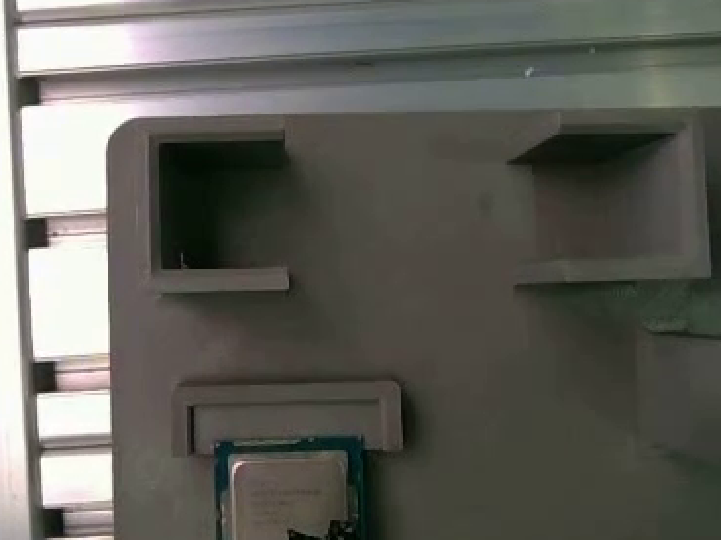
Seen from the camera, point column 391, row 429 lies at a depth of one hundred ninety-eight millimetres.
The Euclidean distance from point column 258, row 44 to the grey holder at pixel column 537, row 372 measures one hundred eighteen millimetres.
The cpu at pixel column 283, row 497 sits one hundred ninety-two millimetres from the camera.
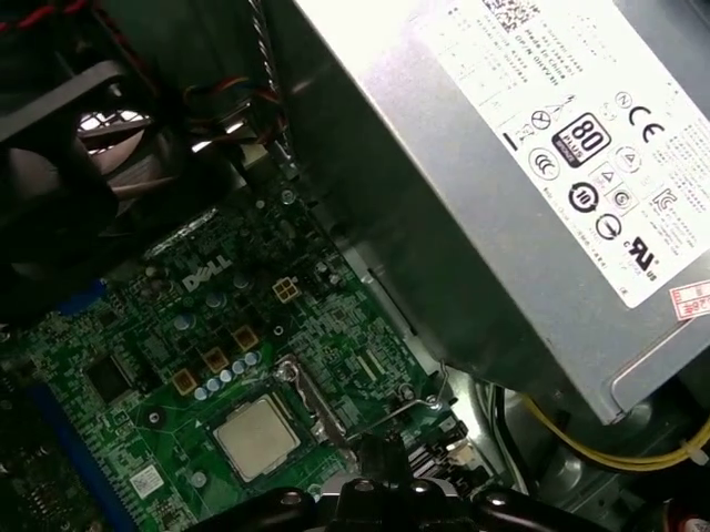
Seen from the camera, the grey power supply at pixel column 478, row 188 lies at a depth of ninety-four millimetres.
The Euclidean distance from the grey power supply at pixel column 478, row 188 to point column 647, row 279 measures forty-one millimetres.
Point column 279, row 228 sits two hundred thirty-four millimetres from the camera.
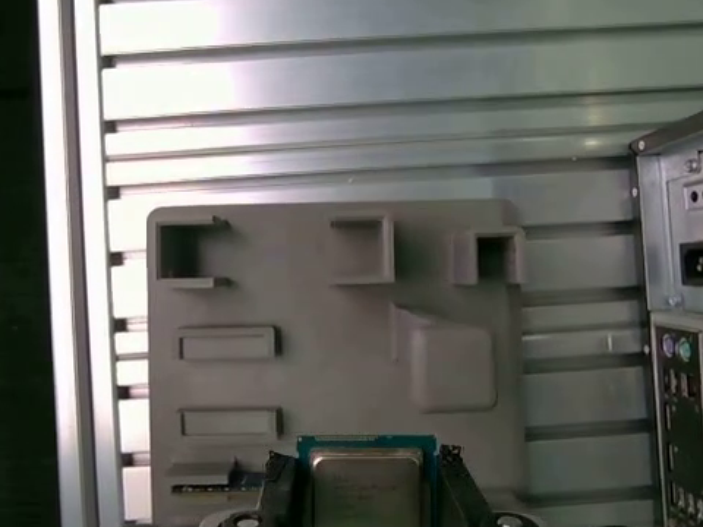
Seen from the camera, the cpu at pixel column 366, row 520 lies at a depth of one hundred forty-nine millimetres.
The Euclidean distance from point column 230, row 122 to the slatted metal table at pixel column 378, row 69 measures ninety-five millimetres.
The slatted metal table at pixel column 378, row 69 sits three hundred forty-nine millimetres from the camera.
